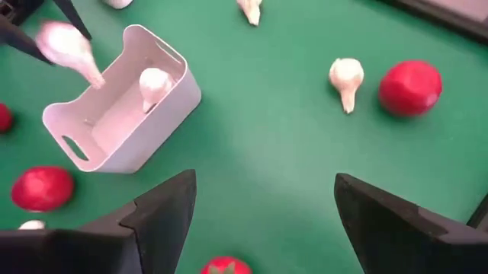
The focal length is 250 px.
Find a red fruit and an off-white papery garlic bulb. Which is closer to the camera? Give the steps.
Red fruit: at (410, 86), depth ~ 28.6 cm
Off-white papery garlic bulb: at (63, 45), depth ~ 22.5 cm
Depths: 22.5 < 28.6
Closer to the camera: off-white papery garlic bulb
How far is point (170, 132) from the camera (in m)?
0.38
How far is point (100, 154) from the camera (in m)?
0.38
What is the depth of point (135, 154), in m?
0.34
